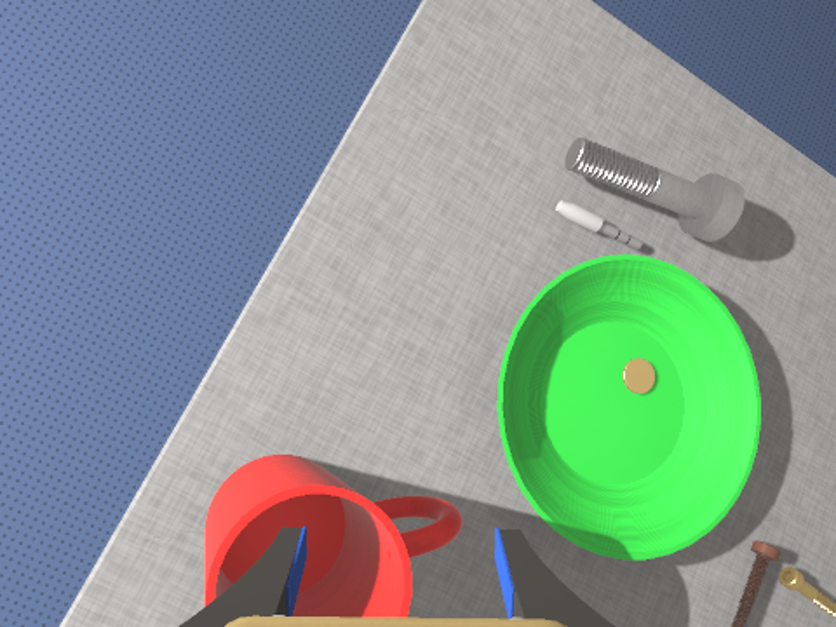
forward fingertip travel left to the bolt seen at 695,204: 26.5 cm
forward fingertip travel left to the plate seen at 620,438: 23.3 cm
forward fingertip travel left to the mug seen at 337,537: 17.3 cm
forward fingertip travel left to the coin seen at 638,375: 24.5 cm
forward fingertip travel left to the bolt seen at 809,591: 23.1 cm
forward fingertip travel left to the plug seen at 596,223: 26.3 cm
